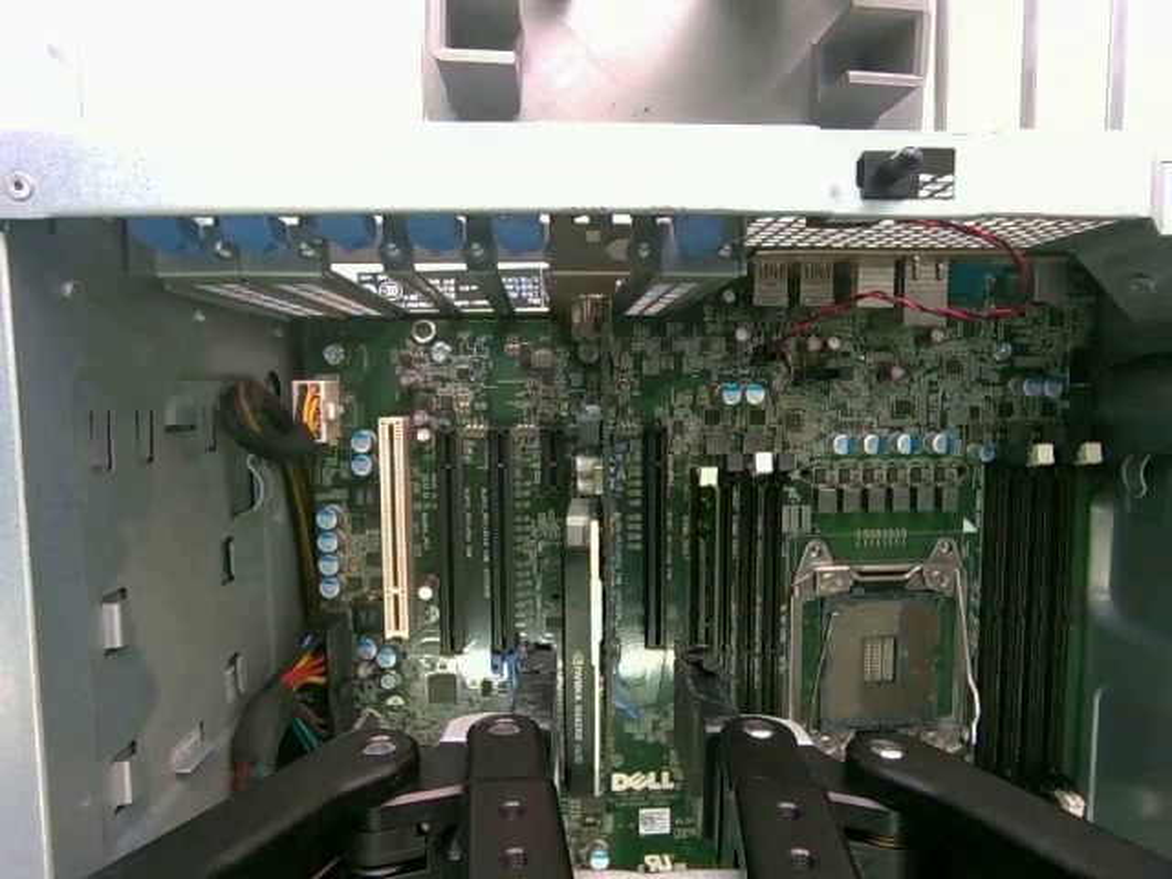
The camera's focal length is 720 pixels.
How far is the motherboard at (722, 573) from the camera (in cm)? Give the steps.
Actual size ≈ 27.7 cm
Edge pixels: (323, 612), (989, 547)
Size in pixels = √((989 − 323)² + (612 − 547)²) = 669 px
Distance = focal length × actual size ÷ size in pixels = 720 × 27.7 ÷ 669 = 29.8 cm
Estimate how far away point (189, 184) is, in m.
0.13
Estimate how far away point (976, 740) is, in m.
0.30
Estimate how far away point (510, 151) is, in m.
0.13
